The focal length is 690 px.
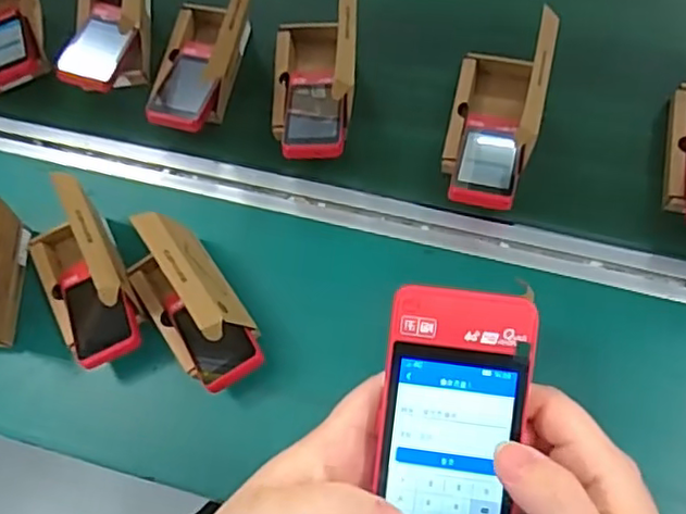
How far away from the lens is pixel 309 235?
0.77 m

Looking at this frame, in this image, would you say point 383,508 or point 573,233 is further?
point 573,233

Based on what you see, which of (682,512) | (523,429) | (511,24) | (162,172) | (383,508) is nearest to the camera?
(383,508)

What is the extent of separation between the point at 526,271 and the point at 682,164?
7.76 inches

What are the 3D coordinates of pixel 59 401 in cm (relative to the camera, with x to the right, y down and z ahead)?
(-29.6, 15.1, 71.3)

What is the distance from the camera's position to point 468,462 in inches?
11.62

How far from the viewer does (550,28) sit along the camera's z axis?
0.69 m

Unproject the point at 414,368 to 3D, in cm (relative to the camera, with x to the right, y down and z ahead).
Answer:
(3.1, 4.9, 29.8)

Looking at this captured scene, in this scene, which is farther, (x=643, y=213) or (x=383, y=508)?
(x=643, y=213)

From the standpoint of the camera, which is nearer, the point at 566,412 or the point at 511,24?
the point at 566,412

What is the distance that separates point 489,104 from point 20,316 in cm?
57.3

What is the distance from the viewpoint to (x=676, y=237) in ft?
2.36

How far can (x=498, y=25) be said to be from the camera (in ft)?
3.20

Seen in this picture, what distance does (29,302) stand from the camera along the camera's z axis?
0.76m

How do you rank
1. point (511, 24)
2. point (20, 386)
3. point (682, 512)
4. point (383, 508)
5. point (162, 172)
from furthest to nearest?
1. point (511, 24)
2. point (162, 172)
3. point (20, 386)
4. point (682, 512)
5. point (383, 508)

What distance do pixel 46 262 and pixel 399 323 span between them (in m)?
0.57

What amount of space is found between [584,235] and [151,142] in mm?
500

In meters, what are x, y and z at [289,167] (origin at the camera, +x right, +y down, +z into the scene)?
(-0.062, -0.103, 0.805)

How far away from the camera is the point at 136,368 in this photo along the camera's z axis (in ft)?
2.39

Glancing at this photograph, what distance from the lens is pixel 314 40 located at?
0.86 metres

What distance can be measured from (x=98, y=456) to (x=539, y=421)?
53.9 centimetres

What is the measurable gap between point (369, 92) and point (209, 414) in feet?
1.45

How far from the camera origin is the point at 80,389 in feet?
2.35
